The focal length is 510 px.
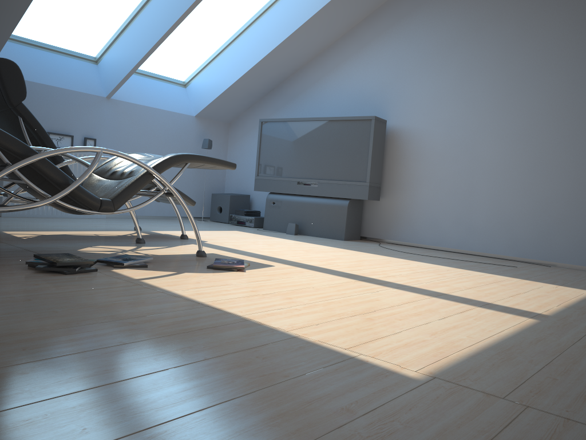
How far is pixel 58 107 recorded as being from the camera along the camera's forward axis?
231 inches

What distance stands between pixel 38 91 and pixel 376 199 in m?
4.03

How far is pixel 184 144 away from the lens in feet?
23.9

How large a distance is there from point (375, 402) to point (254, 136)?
6.55 metres

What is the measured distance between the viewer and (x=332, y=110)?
661cm

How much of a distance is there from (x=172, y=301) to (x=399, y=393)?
114 cm

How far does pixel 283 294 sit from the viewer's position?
8.08 feet

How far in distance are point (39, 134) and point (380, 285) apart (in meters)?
2.63

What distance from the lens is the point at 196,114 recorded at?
7339 millimetres

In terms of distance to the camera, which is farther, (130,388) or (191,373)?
(191,373)

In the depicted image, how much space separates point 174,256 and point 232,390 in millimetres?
2323

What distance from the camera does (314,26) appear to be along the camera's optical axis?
243 inches

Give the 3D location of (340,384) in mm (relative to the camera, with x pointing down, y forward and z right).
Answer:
(432, 1338, 125)

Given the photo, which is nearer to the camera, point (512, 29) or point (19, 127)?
point (19, 127)

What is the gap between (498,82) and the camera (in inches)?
207

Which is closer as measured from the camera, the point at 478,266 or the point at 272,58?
the point at 478,266

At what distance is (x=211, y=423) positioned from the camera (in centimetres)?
106

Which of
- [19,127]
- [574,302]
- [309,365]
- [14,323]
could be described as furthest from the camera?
[19,127]

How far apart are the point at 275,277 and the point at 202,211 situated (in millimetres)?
4874

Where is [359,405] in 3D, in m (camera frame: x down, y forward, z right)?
(0.44, 1.21, 0.16)

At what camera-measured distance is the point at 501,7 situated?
5.24 m

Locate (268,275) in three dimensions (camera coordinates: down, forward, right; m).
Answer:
(0.33, 2.99, -0.15)

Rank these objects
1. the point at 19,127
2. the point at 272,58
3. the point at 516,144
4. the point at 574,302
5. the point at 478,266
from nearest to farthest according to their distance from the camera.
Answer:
the point at 574,302
the point at 19,127
the point at 478,266
the point at 516,144
the point at 272,58
